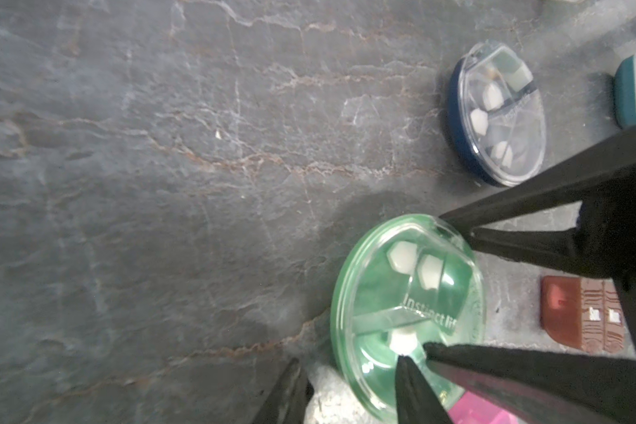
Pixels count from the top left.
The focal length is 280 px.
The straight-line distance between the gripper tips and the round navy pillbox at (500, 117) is 14.3 cm.
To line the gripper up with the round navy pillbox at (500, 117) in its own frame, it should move 8.5 cm to the right and 6.1 cm up.
